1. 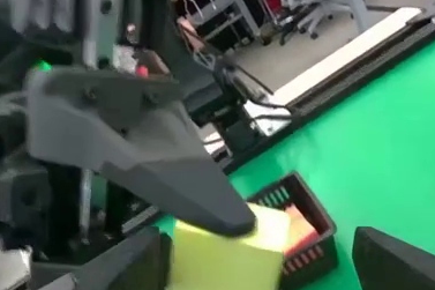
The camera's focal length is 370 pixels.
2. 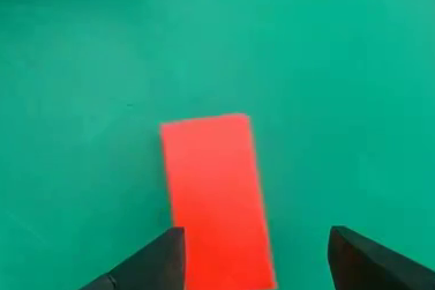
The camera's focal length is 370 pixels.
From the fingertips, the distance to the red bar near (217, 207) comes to 1.7 cm.
